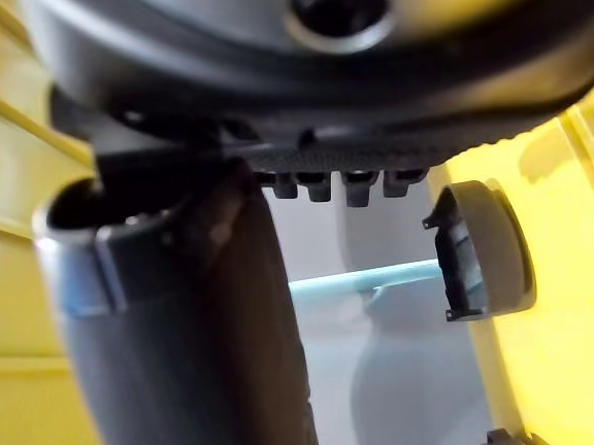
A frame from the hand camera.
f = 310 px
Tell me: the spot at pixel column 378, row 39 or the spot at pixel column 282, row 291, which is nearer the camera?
The spot at pixel column 378, row 39 is nearer.
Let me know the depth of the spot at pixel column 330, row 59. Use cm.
5 cm or so.
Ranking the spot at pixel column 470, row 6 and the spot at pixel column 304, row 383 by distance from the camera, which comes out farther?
My answer is the spot at pixel column 304, row 383.
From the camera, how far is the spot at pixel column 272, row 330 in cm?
Its depth is about 7 cm.
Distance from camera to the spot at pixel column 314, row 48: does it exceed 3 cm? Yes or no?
yes
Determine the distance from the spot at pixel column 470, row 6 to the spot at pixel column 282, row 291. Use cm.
Around 7 cm.
